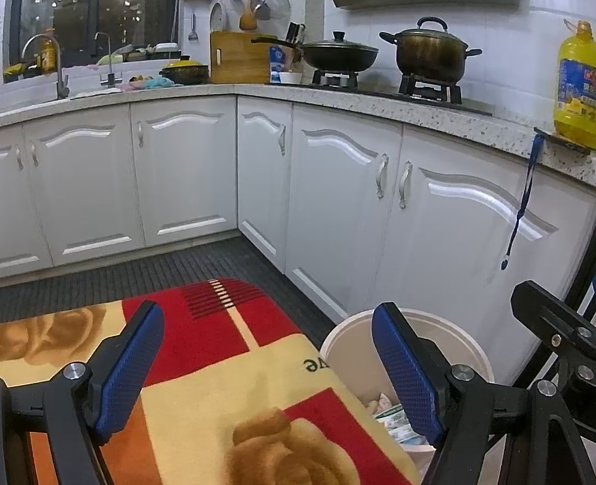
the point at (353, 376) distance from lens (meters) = 0.551
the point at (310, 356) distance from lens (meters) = 0.337
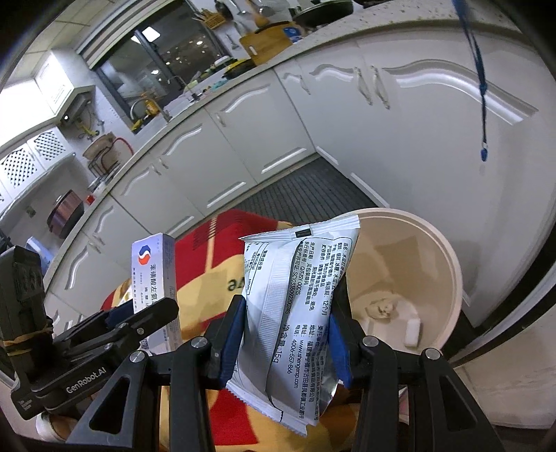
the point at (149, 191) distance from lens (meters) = 1.250
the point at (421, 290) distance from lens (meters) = 0.351
